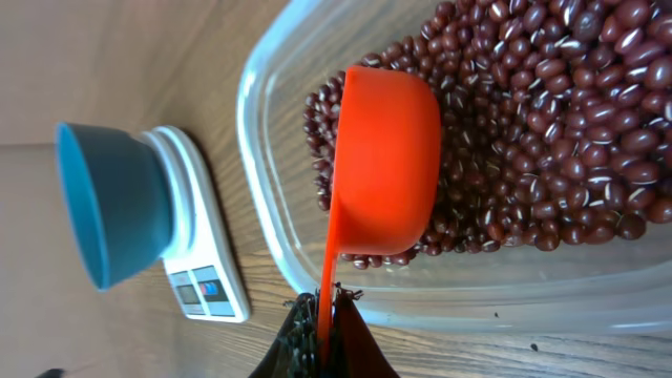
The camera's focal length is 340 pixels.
What's the move from fingertips to the orange scoop at (389, 142), per gripper axis?
Options: 1.6 centimeters to the right, then 4.3 centimeters down, then 2.2 centimeters forward | 1.6 centimeters to the right, then 4.3 centimeters up, then 2.2 centimeters forward
1.6 centimeters to the right, then 4.3 centimeters up, then 2.2 centimeters forward
Estimate the left/right move needed to align the gripper with the scale at (200, 263).
Options: 13.8 centimeters to the right | 13.8 centimeters to the left
13.8 centimeters to the left
What is the forward (approach-axis) distance from the jaw tips to the scale at (200, 263)?
Options: 10.3 centimeters | 21.2 centimeters
21.2 centimeters
